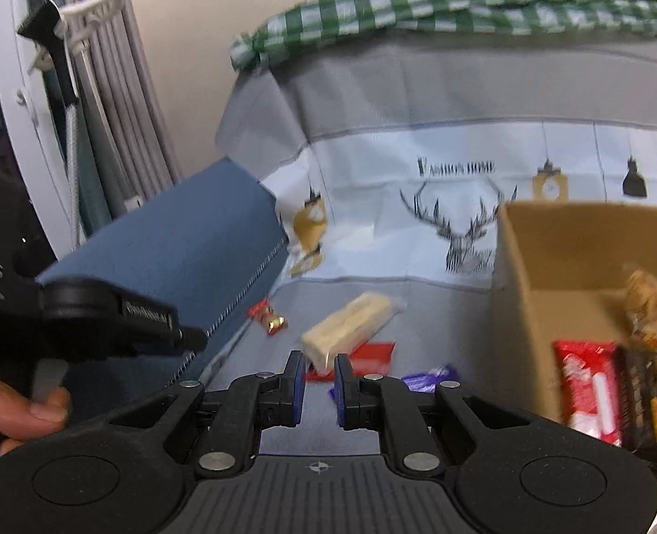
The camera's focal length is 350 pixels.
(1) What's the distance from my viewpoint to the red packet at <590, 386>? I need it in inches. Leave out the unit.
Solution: 8.0
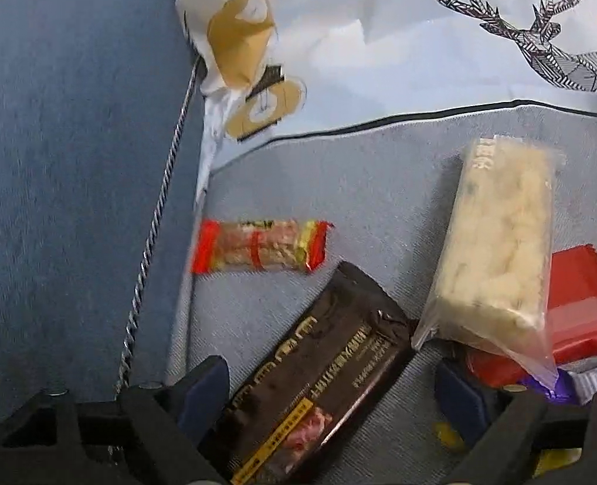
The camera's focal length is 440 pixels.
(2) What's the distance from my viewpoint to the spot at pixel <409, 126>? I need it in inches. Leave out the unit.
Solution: 9.5
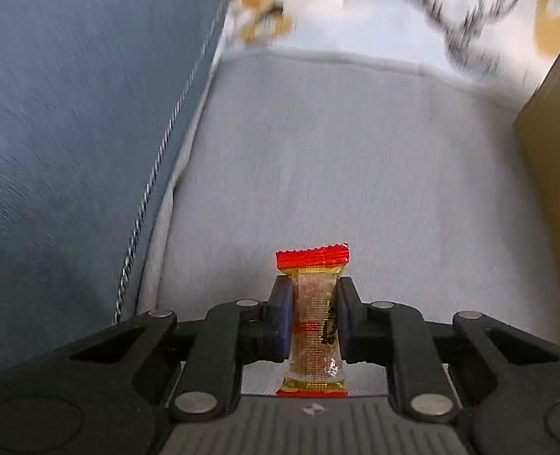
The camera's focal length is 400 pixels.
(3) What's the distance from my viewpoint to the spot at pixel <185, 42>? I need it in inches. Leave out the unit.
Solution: 10.1
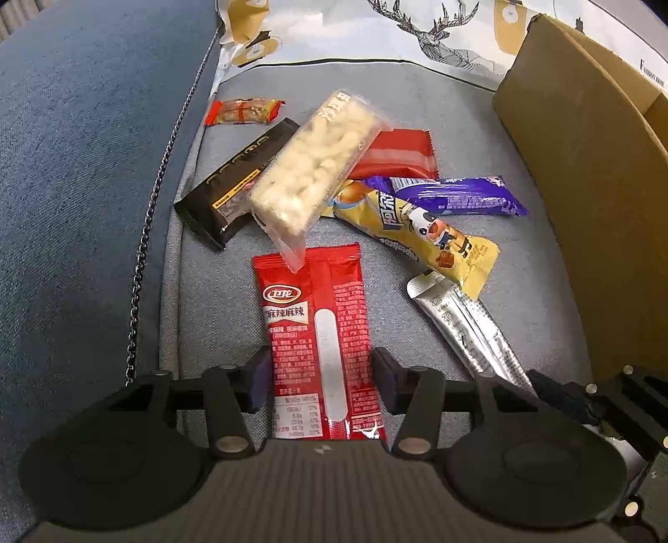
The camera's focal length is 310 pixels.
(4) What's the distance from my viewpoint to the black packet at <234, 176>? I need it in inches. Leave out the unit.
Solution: 7.7
